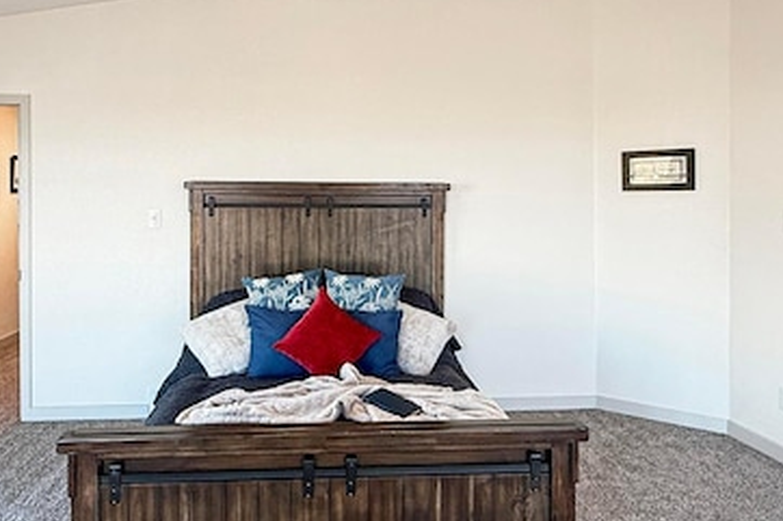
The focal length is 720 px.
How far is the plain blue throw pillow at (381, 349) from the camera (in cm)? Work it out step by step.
Edges: (379, 310), (380, 378)
Actual size ≈ 35.7 cm
Size in the image = √((380 − 379)² + (378 − 310)²) = 68 px
Depth = focal length × actual size / size in the image = 720 × 35.7 / 68 = 378.0 cm
